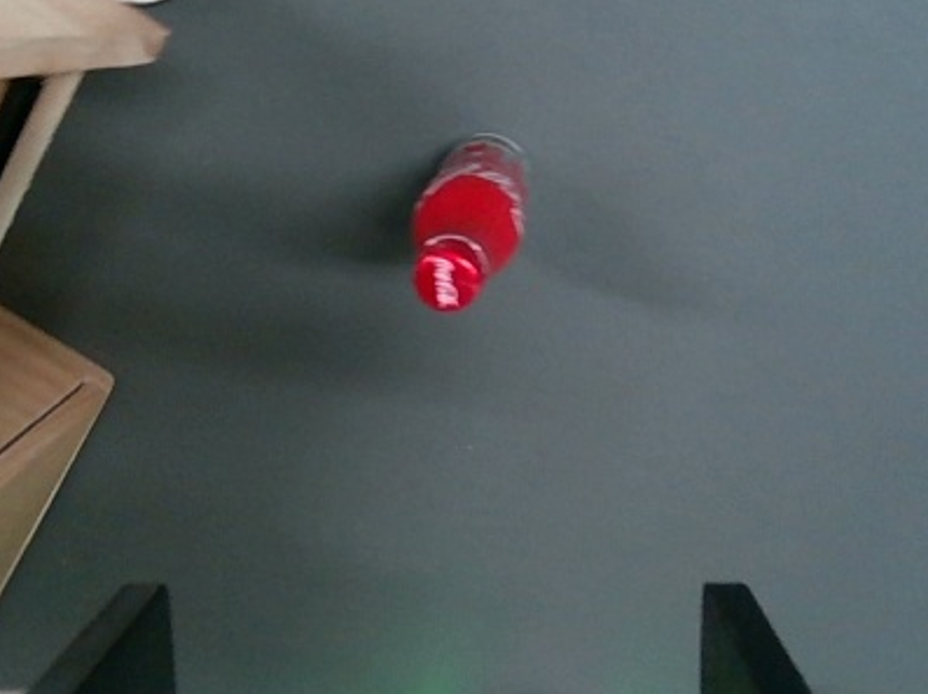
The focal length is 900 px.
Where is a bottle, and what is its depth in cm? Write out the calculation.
Pixel: (468, 211)
Endpoints: (424, 193), (512, 251)
Size in the image = sqrt((512 - 424)^2 + (251 - 193)^2) = 105 px
True size: about 5.0 cm
Distance from the camera = focal length * true size / size in the image = 900 * 5.0 / 105 = 42.9 cm
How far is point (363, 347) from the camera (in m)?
0.589
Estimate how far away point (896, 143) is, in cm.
51.6
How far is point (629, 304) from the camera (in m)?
0.564
